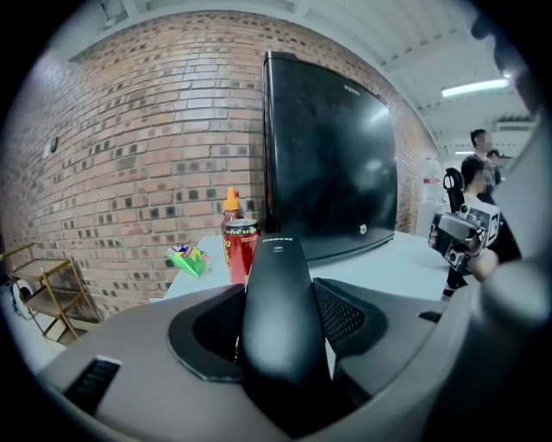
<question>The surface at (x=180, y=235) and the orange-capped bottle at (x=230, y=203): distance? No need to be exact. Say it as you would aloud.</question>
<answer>Forty-two centimetres</answer>
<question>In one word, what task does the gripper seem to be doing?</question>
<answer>Grasping</answer>
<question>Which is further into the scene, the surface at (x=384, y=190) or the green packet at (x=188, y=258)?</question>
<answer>The surface at (x=384, y=190)</answer>
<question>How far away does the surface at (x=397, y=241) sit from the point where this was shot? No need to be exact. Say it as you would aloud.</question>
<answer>Thirty-seven centimetres</answer>
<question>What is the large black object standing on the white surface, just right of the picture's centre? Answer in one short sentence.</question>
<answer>It is a small black fridge with a glossy door.</answer>
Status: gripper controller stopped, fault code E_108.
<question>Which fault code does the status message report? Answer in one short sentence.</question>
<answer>The fault code is E_108.</answer>
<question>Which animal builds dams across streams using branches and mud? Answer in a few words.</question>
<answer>The beaver</answer>
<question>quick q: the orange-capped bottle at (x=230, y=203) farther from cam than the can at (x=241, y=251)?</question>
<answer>Yes</answer>
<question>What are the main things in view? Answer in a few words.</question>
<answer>Fridge, can, bottle, packet, shelf, people, gripper</answer>
